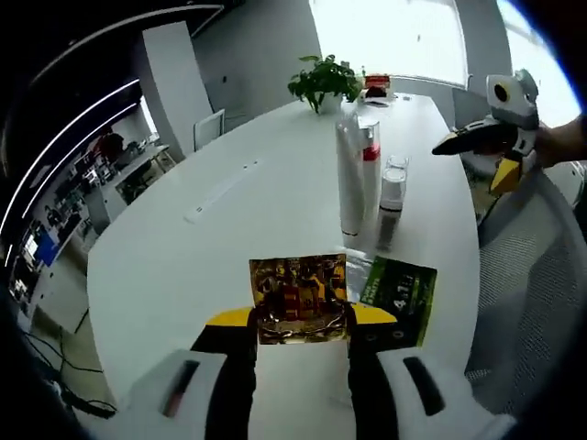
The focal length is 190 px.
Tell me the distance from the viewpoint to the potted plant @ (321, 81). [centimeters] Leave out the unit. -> 75.0
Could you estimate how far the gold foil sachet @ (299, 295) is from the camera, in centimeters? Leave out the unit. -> 11.7
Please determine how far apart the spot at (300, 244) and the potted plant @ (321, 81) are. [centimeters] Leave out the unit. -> 83.3
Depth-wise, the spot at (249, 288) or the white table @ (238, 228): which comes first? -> spot at (249, 288)
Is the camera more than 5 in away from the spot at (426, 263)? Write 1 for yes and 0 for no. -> 1
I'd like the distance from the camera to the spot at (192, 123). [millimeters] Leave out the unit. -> 2246
